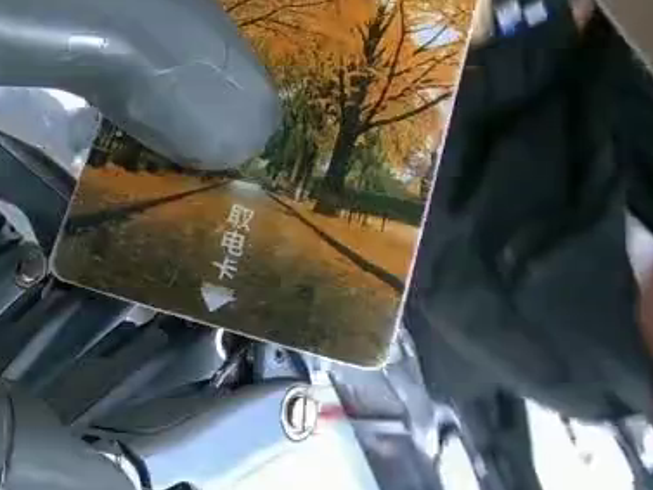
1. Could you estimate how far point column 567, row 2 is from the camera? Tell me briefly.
Point column 567, row 2 lies at roughly 67.3 centimetres from the camera.
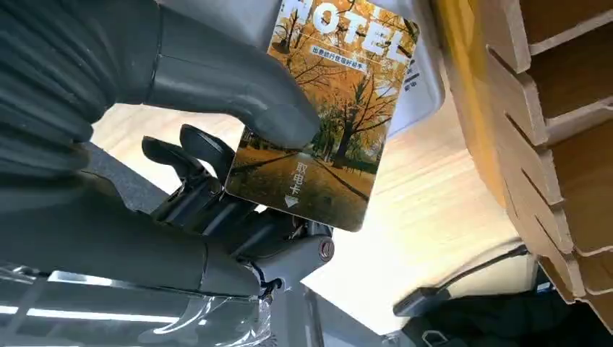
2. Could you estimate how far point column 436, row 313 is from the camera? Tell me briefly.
Point column 436, row 313 lies at roughly 48.1 centimetres from the camera.
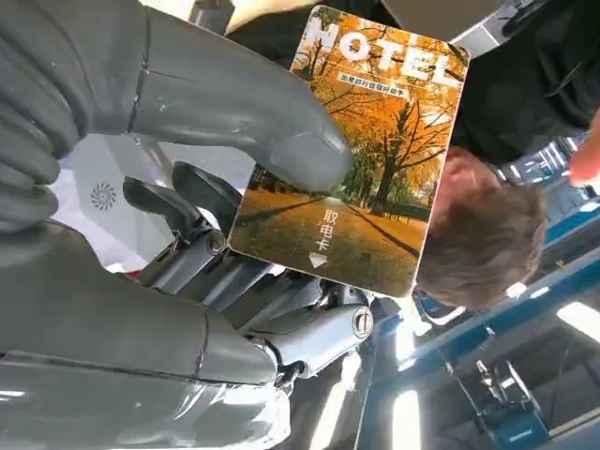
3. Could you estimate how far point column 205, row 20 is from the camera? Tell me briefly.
Point column 205, row 20 lies at roughly 50.6 centimetres from the camera.
